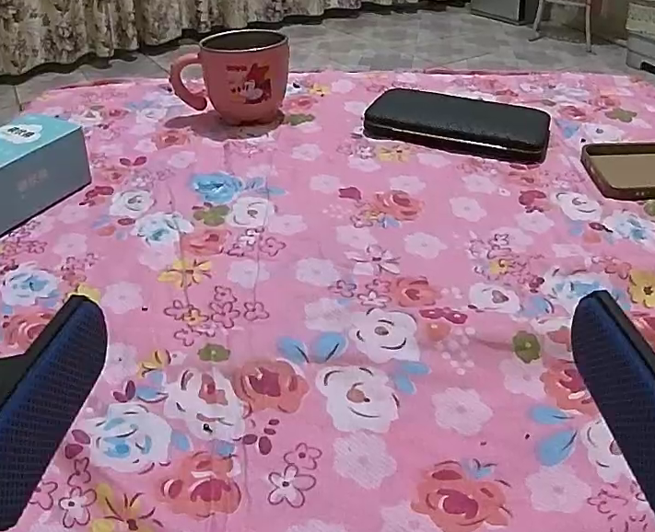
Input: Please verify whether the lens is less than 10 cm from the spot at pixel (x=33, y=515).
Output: No
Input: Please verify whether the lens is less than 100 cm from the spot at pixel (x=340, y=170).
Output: Yes
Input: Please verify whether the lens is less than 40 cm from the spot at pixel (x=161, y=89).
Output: No
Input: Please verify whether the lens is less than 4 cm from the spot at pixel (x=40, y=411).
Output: No
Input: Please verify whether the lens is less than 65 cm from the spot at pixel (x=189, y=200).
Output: Yes
